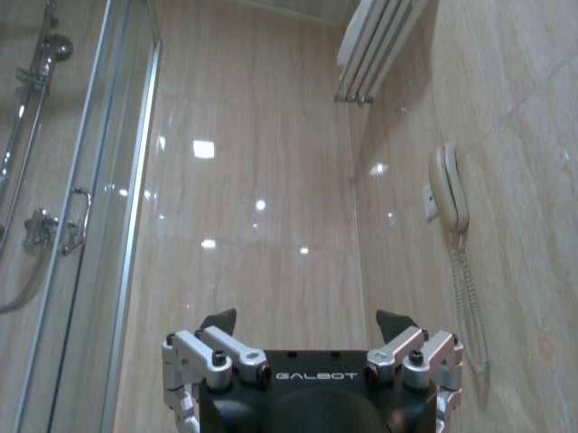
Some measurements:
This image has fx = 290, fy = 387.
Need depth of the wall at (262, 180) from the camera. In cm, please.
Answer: ~154.0 centimeters.
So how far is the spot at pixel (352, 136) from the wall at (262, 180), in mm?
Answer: ~580 millimeters.
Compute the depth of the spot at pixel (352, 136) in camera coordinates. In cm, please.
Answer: ~171.2 centimeters.
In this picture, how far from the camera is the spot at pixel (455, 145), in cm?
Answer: ~92.2 centimeters.
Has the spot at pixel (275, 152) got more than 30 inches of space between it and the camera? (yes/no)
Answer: Yes.
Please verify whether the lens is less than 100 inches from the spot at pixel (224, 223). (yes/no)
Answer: Yes.
